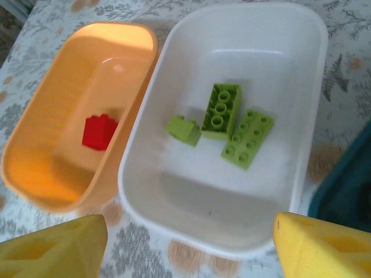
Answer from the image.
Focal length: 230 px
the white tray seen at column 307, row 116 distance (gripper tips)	14.3 cm
